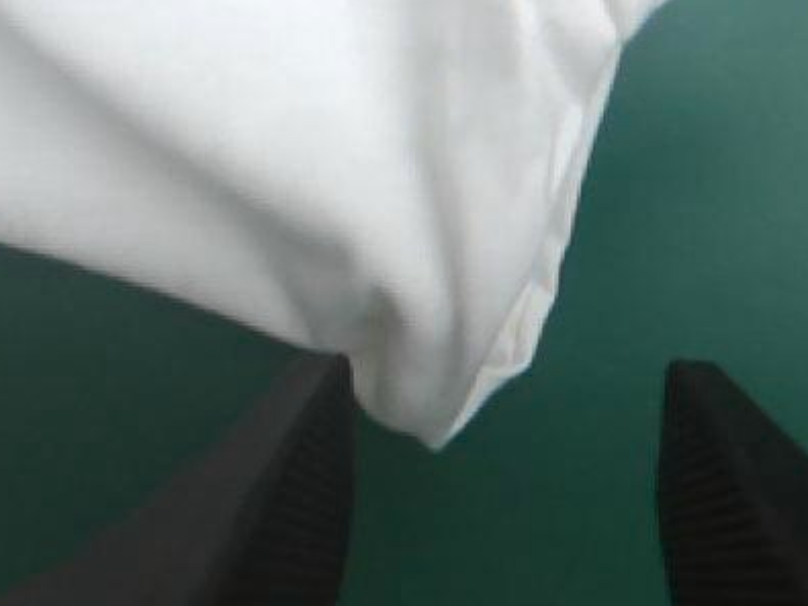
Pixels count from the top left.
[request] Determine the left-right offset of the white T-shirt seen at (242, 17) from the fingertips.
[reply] left by 3.9 cm
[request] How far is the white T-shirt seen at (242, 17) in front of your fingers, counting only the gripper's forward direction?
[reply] about 4.6 cm
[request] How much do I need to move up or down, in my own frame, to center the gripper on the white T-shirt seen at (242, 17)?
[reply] up by 4.0 cm
